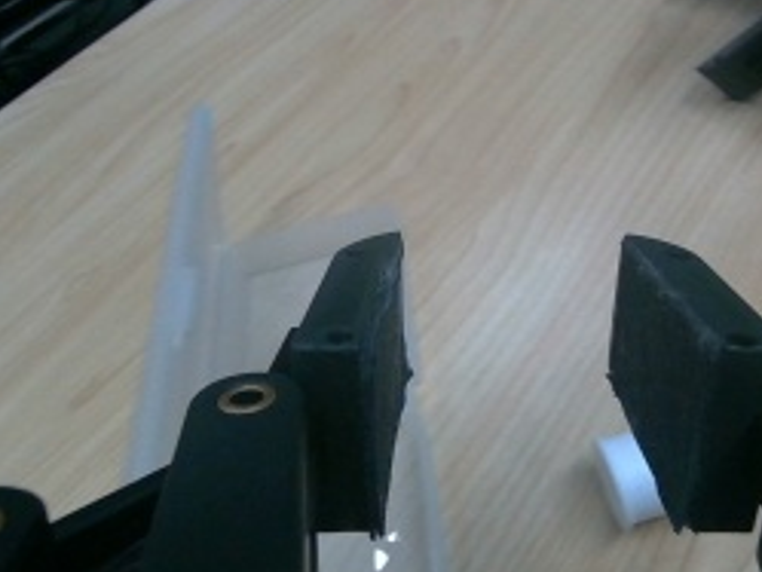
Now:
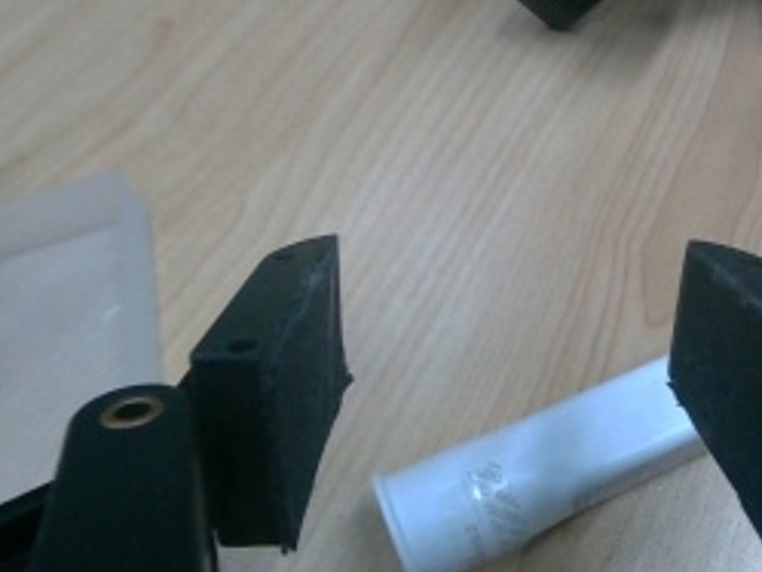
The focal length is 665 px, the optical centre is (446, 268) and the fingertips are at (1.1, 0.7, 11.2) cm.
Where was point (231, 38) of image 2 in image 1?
[458, 100]
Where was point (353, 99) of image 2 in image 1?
[561, 153]
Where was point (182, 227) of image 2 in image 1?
[427, 249]
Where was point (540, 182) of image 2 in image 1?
[719, 227]
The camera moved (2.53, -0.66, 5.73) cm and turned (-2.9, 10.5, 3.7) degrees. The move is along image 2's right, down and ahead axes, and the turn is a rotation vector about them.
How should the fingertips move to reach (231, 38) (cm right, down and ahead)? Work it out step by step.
Match in image 1: (458, 100)
Lens distortion: small
Corrected for the turn = (458, 100) rotated by (2.9, -10.5, -3.7) degrees = (322, 64)
Parallax in x = 322 − 231 = 91 px
Pixels from centre = 322 − 446 = -124 px
Depth = (focal length × move right − pixels from centre × move ahead) / parallax = (665 × 2.53 − (-124) × 5.73) / 91 = (1682.45 − (-710.52)) / 91 = 2392.97 / 91 = 26.3 cm
Right of the camera = (x − centre x) × depth / focal length = (231 − 446) × 26.3 / 665 = -8.5 cm
Down from the camera = (y − centre y) × depth / focal length = (38 − 268) × 26.3 / 665 = -9.1 cm
Offset = (right, down, depth) − fingertips = (-8.5, -9.1, 26.3) − (1.1, 0.7, 11.2) = (-9.6, -9.8, 15.1) cm
Would closing now pinch that exact spot? no
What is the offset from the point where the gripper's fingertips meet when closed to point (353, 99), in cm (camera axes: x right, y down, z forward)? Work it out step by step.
Match in image 1: (561, 153)
Lens distortion: small
Corrected for the turn = (561, 153) rotated by (2.9, -10.5, -3.7) degrees = (430, 116)
Parallax in x = 430 − 353 = 77 px
Pixels from centre = 430 − 446 = -16 px
Depth = (focal length × move right − pixels from centre × move ahead) / parallax = (665 × 2.53 − (-16) × 5.73) / 77 = (1682.45 − (-91.68)) / 77 = 1774.13 / 77 = 23.0 cm
Right of the camera = (x − centre x) × depth / focal length = (353 − 446) × 23.0 / 665 = -3.2 cm
Down from the camera = (y − centre y) × depth / focal length = (99 − 268) × 23.0 / 665 = -5.8 cm
Offset = (right, down, depth) − fingertips = (-3.2, -5.8, 23.0) − (1.1, 0.7, 11.2) = (-4.3, -6.5, 11.8) cm
Would closing now pinch that exact spot? no
